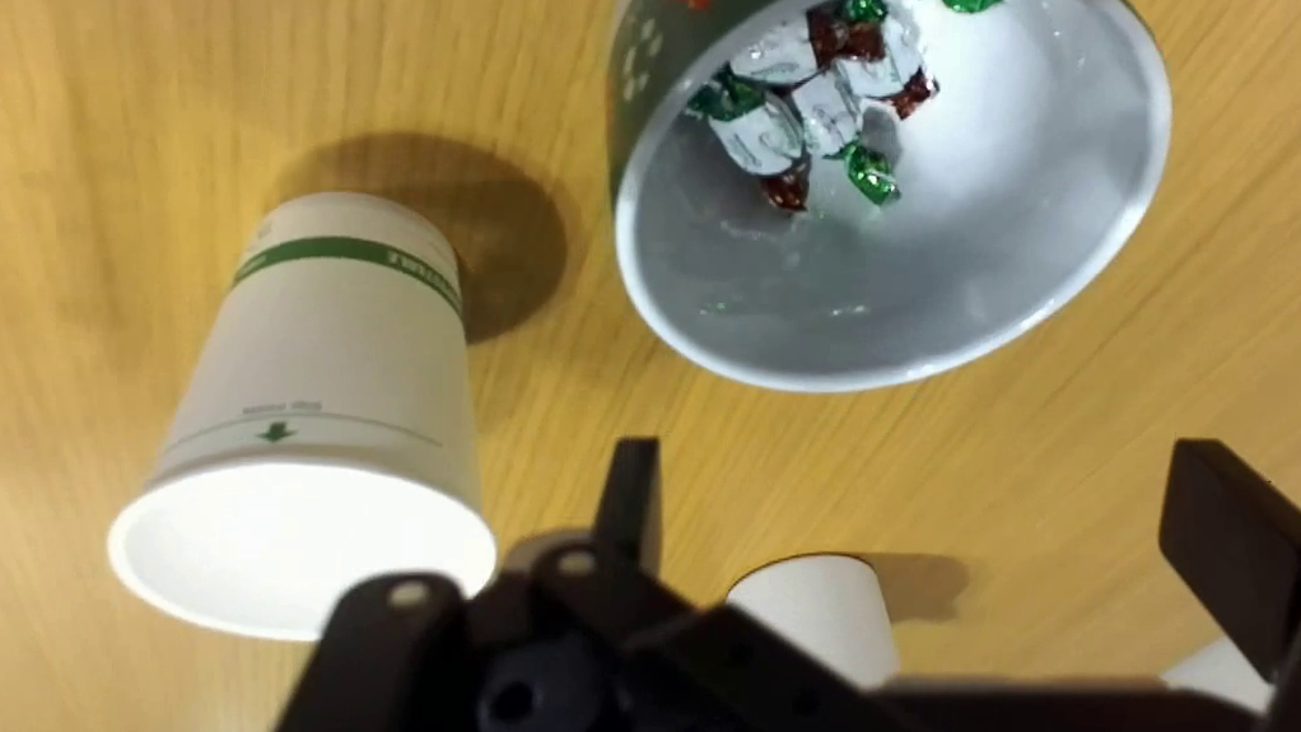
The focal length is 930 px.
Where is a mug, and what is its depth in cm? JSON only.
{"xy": [931, 237], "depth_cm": 26.4}
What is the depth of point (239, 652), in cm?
50.3
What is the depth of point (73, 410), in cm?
33.3
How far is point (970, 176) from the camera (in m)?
0.259
